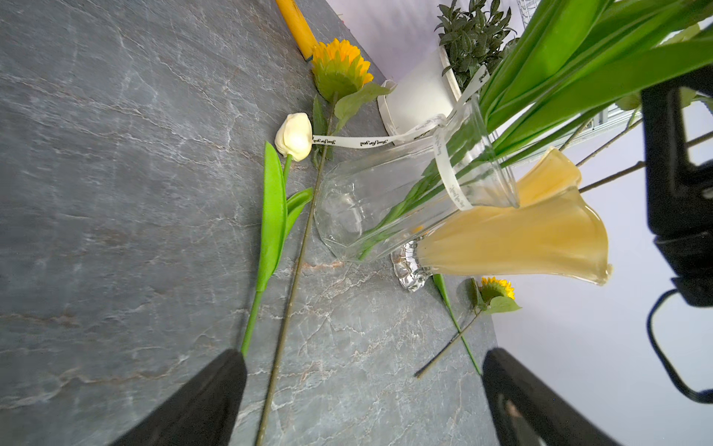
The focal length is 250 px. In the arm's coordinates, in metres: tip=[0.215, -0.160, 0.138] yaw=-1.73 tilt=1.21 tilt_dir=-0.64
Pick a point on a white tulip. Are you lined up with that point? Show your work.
White tulip: pixel (294, 135)
Spot straight below the gripper: (211, 365)
Offset right in the image ≈ 0.013 m
Offset up in the image ≈ 0.183 m
Image right, in the arm's axes = (cos(yaw), sin(yaw)) = (cos(-1.73), sin(-1.73)) = (-0.159, -0.987)
Image up, in the arm's axes = (-sin(yaw), cos(yaw)) = (0.987, -0.159)
Move = offset right × image right + offset up × image up = 0.013 × (-0.159, -0.987) + 0.183 × (0.987, -0.159) = (0.179, -0.042) m
New position = tip + move = (0.215, -0.160) + (0.179, -0.042) = (0.394, -0.202) m
Length of the move = √(0.179² + (-0.042)²) = 0.184 m
Lined up (within 0.02 m)? 0.184 ≥ 0.02, so no
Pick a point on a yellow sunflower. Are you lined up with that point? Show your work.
Yellow sunflower: pixel (339, 64)
Spot straight below the gripper: (211, 365)
Offset right in the image ≈ 0.043 m
Offset up in the image ≈ 0.307 m
Image right, in the arm's axes = (cos(yaw), sin(yaw)) = (cos(-1.73), sin(-1.73)) = (-0.159, -0.987)
Image up, in the arm's axes = (-sin(yaw), cos(yaw)) = (0.987, -0.159)
Move = offset right × image right + offset up × image up = 0.043 × (-0.159, -0.987) + 0.307 × (0.987, -0.159) = (0.296, -0.091) m
New position = tip + move = (0.215, -0.160) + (0.296, -0.091) = (0.511, -0.251) m
Length of the move = √(0.296² + (-0.091)²) = 0.310 m
Lined up (within 0.02 m)? 0.310 ≥ 0.02, so no
